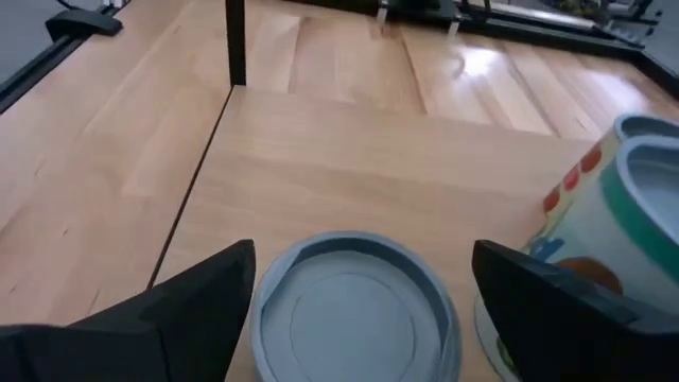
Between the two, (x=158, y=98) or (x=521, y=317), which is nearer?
(x=521, y=317)

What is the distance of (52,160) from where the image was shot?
0.704 ft

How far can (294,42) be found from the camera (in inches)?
15.40

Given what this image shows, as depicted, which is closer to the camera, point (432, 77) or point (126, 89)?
point (126, 89)

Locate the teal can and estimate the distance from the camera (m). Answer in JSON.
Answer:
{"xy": [350, 297], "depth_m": 0.113}

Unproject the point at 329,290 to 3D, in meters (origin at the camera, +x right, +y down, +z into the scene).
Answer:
(-0.003, 0.032, 0.113)

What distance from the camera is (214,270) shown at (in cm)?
8.1

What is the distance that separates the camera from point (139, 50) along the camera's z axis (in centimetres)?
32.0

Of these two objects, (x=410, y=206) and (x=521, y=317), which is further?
(x=410, y=206)

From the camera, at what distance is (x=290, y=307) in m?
0.107

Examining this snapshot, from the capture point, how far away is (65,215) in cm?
19.0

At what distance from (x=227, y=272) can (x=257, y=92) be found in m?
0.174

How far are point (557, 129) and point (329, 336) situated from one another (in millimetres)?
365

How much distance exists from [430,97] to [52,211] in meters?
0.327

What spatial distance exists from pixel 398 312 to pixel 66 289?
159 mm

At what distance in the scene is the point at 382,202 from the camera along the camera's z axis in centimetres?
18.5

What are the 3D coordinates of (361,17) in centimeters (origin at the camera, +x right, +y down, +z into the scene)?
(3.2, -24.7, 48.0)

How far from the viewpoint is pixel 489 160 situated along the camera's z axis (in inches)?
9.02
